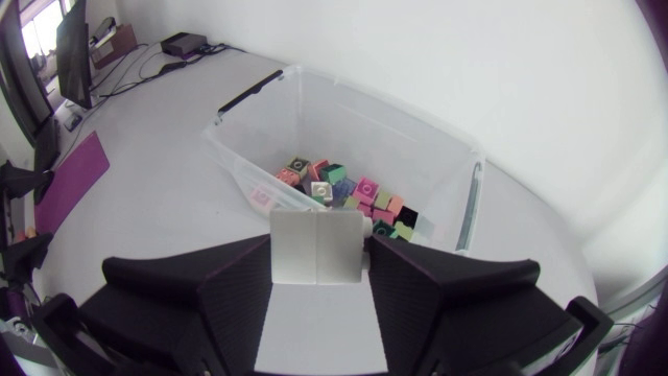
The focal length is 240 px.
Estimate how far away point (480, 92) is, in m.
0.40
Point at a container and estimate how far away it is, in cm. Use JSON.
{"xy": [305, 115], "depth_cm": 35.7}
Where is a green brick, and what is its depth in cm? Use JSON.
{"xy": [332, 172], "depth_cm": 36.3}
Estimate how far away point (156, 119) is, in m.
0.49
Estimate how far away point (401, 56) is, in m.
0.47
